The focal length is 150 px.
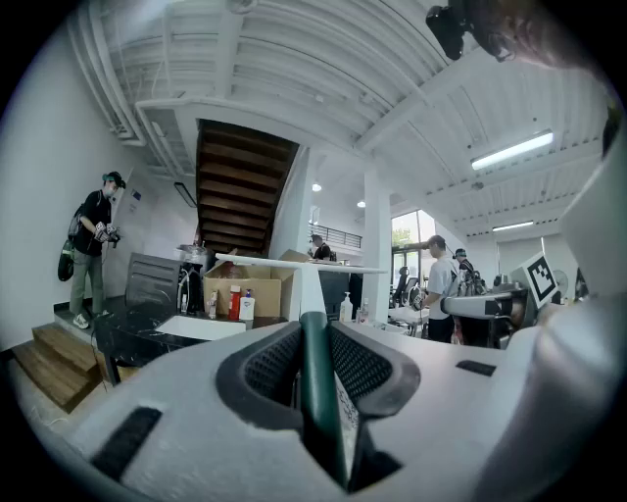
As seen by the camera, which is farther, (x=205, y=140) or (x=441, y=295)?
(x=205, y=140)

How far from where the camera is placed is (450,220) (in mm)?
3156

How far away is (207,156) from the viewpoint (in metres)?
1.54

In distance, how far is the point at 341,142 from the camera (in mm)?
1504

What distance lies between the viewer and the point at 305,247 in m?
1.40

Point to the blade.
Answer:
[294,263]

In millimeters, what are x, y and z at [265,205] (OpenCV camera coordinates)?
(-812, -749, 2382)

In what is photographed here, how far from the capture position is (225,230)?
2.55 m

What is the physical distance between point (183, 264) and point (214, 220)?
1.64 metres

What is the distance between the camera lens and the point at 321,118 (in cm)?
141.0

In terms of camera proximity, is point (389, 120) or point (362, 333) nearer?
point (362, 333)

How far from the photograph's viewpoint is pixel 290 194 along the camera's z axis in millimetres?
2023

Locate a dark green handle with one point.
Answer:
[319, 393]

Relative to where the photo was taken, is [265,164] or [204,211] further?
[204,211]

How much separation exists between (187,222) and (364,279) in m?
4.01

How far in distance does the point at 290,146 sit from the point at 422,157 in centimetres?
190.9

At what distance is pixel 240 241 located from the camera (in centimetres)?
283.4

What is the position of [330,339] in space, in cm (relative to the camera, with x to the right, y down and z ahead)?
(1.2, 6.7, 10.0)

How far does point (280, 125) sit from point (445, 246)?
2.15 meters
